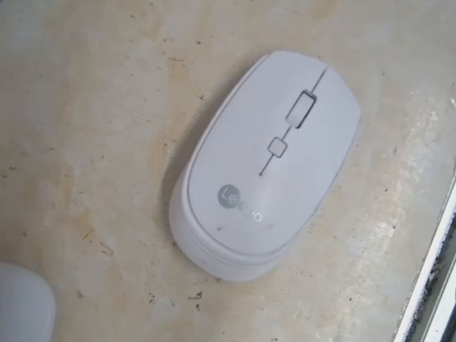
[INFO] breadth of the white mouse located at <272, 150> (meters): 0.056
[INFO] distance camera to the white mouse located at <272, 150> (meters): 0.165
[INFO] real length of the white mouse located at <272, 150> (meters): 0.098
